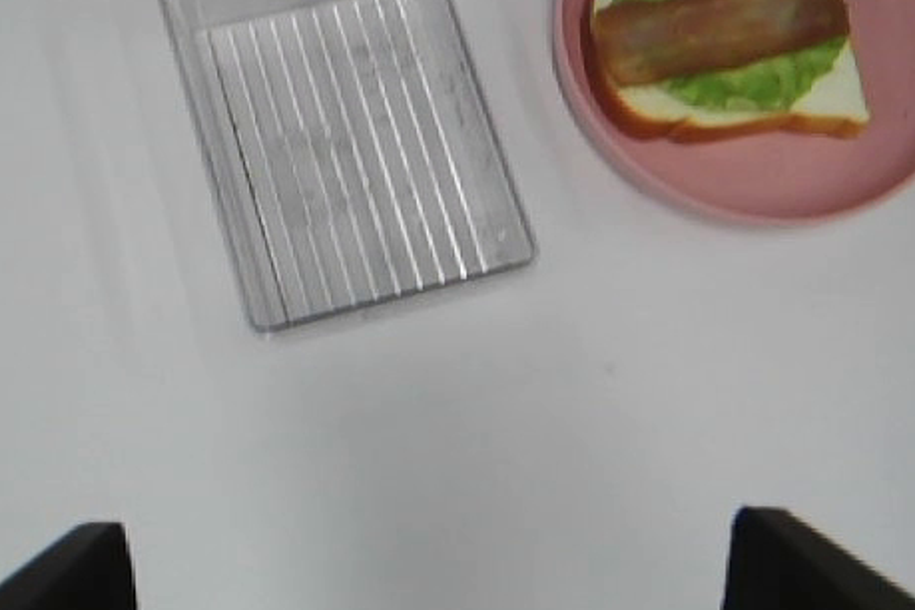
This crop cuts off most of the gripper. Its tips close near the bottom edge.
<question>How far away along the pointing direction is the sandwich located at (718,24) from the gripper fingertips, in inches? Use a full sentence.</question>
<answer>The fingertips would draw even with the sandwich located at (718,24) after a forward move of 15.8 inches.</answer>
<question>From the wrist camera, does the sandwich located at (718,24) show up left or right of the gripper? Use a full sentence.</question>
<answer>Relative to the gripper, the sandwich located at (718,24) is on the right.</answer>
